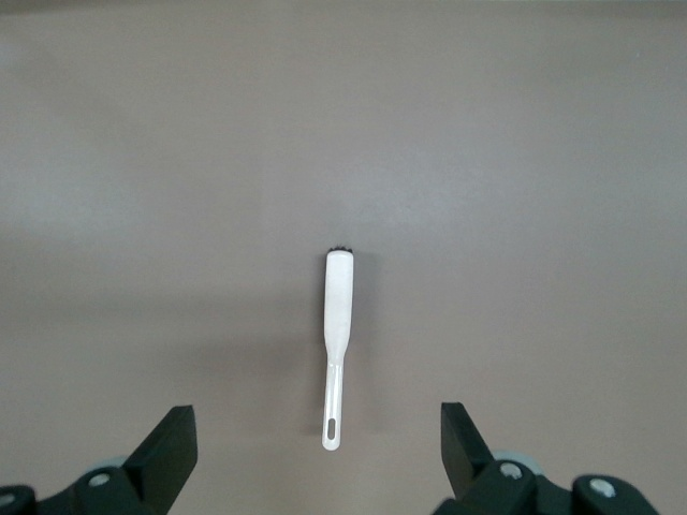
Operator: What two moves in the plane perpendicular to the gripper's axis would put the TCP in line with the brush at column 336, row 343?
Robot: It's 0.1 cm to the right and 11.0 cm down.
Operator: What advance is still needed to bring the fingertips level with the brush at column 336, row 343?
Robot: The brush at column 336, row 343 is 42.0 cm ahead.
